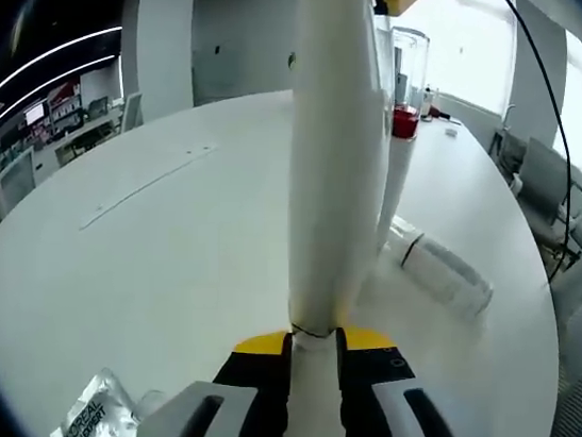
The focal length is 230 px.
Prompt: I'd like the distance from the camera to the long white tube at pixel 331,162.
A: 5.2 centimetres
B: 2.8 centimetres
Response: A

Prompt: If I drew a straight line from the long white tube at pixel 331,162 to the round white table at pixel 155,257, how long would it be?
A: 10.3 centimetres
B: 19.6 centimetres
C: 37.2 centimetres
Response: B

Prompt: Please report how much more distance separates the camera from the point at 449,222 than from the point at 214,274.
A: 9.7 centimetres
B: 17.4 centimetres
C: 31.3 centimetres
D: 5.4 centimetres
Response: D

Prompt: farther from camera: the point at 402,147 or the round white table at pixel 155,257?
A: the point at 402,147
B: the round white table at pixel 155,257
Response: B

